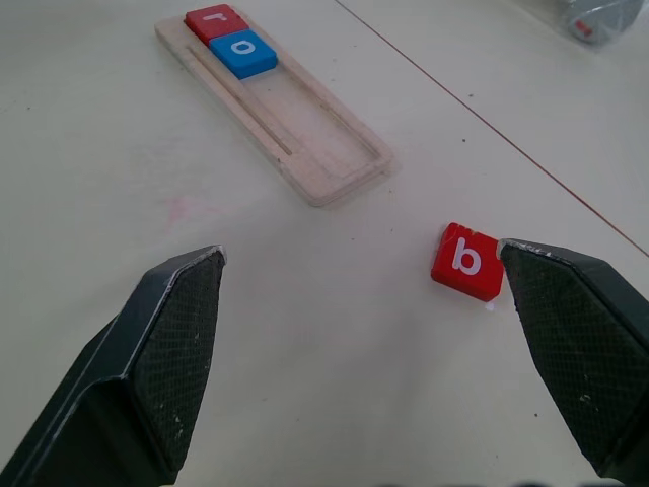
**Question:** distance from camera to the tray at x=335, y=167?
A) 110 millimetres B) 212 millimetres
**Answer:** B

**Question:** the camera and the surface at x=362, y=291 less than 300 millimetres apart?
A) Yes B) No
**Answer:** A

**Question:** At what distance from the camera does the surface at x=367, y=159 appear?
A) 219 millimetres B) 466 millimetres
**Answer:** A

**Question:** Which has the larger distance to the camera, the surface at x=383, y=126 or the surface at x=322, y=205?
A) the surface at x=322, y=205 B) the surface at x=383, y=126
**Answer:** B

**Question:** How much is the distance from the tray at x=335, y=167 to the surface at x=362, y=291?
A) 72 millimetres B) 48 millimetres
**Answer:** A

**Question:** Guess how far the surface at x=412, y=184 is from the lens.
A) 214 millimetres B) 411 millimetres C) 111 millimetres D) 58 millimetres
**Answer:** A

